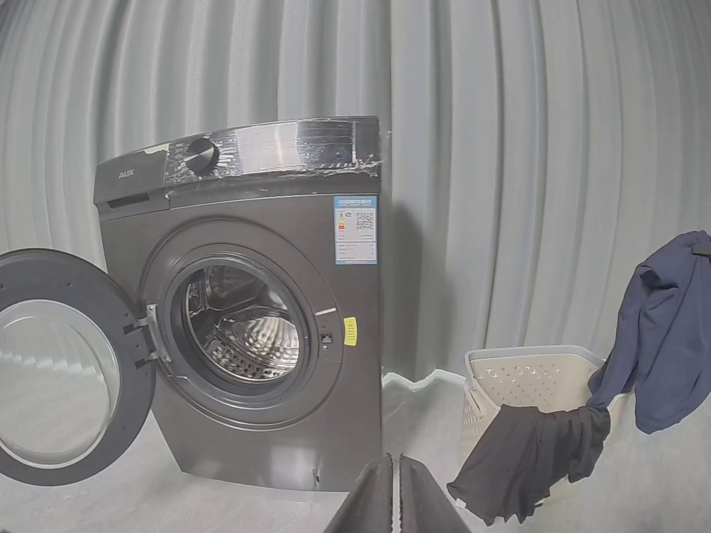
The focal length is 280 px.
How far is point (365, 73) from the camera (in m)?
0.76
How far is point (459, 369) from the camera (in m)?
1.20
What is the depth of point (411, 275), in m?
1.04
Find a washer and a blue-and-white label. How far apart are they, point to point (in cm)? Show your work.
Washer: pixel (231, 317), depth ~ 81.9 cm
Blue-and-white label: pixel (355, 212), depth ~ 43.9 cm
Gap in the image plane ~ 47.6 cm
Depth gap = 81.9 - 43.9 = 38.0 cm
Distance = sqrt(gap in the image plane**2 + depth gap**2) = sqrt(47.6**2 + 38.0**2) = 60.9 cm
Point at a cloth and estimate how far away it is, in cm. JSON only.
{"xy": [530, 448], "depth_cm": 46.0}
